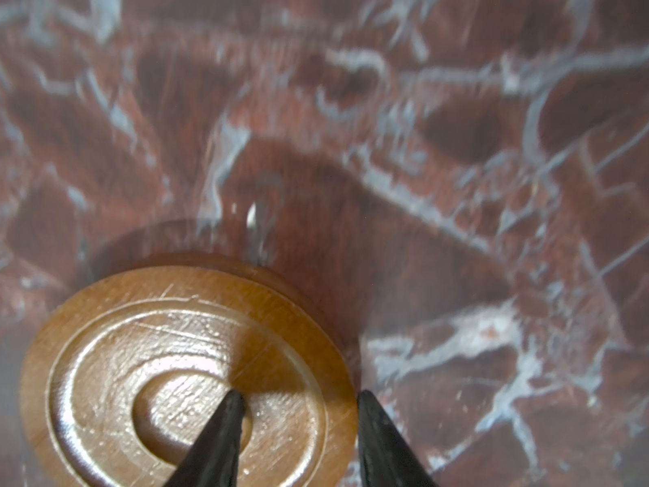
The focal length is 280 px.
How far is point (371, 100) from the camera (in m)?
0.07
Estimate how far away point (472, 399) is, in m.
0.10
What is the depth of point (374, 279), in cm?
8.8
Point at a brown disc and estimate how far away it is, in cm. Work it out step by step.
Position in the image: (139, 354)
Opposite edges: (22, 377), (349, 375)
Span in the image = √((349 - 22)² + (377 - 375)²) = 327 px
Actual span ≈ 9.9 cm
Depth = focal length × actual span / span in the image = 280 × 9.9 / 327 = 8.5 cm
